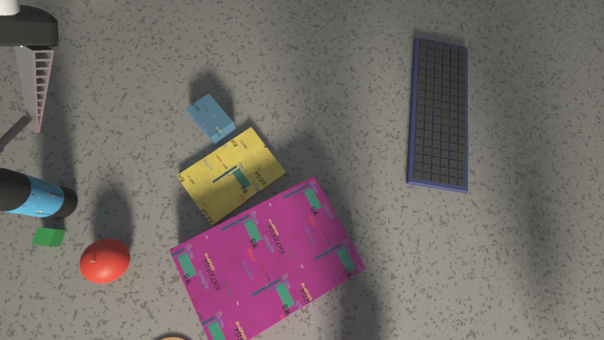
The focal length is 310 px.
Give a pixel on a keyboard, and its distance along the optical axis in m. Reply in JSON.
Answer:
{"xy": [438, 117], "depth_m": 0.671}

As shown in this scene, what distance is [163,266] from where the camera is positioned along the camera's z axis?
0.556m

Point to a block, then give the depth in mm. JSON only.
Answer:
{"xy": [48, 237], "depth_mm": 523}

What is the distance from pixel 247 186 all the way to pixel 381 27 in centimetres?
50.2

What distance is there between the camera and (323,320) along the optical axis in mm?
558

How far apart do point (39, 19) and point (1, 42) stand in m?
0.042

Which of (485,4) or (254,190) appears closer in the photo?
(254,190)

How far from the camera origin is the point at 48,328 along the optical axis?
514 millimetres

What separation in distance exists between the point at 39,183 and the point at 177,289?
10.99 inches

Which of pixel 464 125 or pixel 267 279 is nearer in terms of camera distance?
pixel 267 279

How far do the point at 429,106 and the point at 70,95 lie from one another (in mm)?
755

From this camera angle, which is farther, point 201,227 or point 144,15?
point 144,15

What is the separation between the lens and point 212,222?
571mm

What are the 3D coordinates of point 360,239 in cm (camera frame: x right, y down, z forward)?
(11.6, 13.7, 60.2)

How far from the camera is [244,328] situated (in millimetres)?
492

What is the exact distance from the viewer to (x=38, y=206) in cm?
48.2

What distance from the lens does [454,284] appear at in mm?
597

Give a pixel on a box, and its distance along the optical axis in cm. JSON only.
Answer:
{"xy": [211, 118], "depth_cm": 59.9}

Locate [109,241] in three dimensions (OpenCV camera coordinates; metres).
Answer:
(-0.321, 0.120, 0.511)

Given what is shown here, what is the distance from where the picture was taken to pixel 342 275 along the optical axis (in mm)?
528
